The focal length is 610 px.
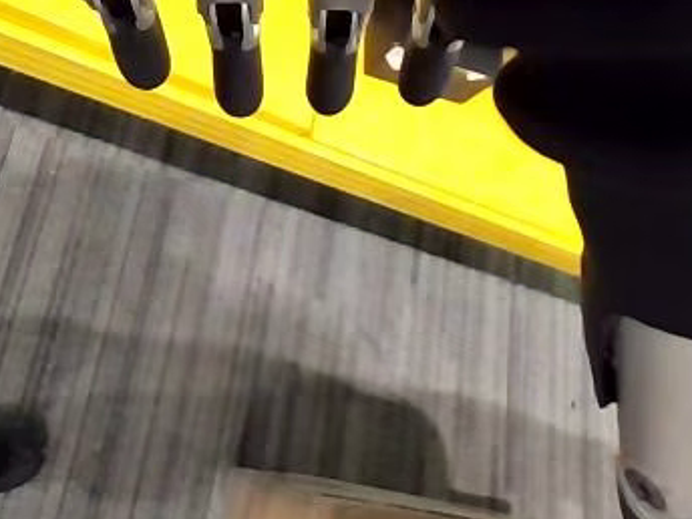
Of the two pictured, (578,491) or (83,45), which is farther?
(578,491)

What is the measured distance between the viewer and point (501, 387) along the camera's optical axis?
765mm

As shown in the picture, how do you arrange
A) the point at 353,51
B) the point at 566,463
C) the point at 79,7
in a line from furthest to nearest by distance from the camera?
the point at 566,463 > the point at 79,7 > the point at 353,51

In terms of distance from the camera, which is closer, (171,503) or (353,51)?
(353,51)

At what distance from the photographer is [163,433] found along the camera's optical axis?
581 mm

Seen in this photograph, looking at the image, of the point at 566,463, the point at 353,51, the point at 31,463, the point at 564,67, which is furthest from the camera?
the point at 566,463

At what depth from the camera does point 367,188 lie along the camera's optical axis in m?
0.524

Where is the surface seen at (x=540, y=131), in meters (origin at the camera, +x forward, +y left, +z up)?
(0.073, -0.024, 0.016)

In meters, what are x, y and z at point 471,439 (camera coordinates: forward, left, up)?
(0.731, -0.145, -0.206)

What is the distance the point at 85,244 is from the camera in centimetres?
57.6

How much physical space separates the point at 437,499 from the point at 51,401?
16.12 inches

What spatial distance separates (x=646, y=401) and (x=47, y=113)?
1.984 ft

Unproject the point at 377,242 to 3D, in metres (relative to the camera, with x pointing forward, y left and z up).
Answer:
(0.720, -0.035, 0.022)

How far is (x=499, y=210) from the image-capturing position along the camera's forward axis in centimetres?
53.1

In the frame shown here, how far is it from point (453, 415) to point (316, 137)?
405 millimetres

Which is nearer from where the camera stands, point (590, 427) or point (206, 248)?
point (206, 248)

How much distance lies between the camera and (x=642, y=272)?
8.4cm

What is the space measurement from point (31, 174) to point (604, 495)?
2.516ft

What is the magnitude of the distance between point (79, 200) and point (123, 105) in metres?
0.159

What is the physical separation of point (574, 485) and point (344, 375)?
0.347 m

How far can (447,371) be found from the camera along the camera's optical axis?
733 mm

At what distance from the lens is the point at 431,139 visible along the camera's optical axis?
508mm

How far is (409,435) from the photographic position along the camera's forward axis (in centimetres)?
69.5
